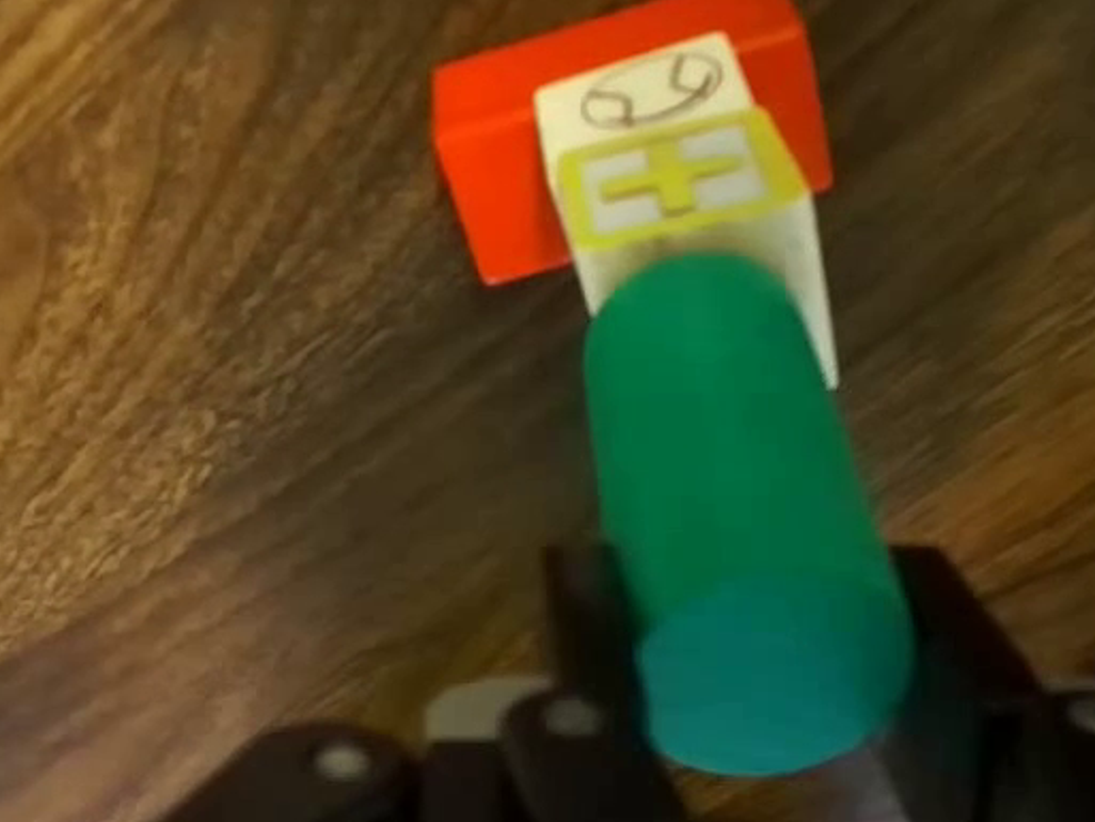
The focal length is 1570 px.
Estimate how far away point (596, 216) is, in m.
0.203
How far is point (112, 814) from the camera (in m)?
0.387
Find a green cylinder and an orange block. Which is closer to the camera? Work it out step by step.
Green cylinder: pixel (771, 613), depth: about 15.3 cm
Orange block: pixel (487, 129), depth: about 24.7 cm
Depths: 15.3 < 24.7
Answer: green cylinder
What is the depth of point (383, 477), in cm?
32.5
